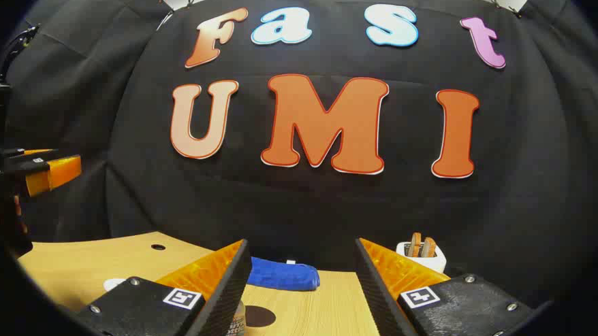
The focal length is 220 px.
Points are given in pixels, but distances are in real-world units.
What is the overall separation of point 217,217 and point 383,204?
0.492 meters

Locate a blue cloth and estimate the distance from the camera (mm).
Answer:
[281, 275], 517 mm

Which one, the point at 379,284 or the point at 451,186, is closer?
the point at 379,284

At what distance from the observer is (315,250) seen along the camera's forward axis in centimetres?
59.9

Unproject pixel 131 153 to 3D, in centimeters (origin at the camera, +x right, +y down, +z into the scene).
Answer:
(-68.2, -4.7, 69.2)

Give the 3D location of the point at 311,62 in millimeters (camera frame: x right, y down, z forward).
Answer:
(38, -363, 593)

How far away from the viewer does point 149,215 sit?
691 mm

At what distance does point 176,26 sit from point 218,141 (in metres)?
0.825

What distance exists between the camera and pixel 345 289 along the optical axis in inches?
19.27

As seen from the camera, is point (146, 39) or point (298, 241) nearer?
point (298, 241)

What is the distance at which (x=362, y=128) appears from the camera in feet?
1.782

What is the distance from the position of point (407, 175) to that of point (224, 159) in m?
0.519

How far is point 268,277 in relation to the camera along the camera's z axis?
0.509 m

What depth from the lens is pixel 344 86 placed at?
1.838 feet

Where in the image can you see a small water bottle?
(235,328)

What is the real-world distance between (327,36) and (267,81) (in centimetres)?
27.6

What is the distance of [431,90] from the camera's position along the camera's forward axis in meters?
0.505

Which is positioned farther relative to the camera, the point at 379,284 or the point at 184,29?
the point at 184,29

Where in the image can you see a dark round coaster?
[260,315]

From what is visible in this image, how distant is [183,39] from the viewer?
0.726 meters
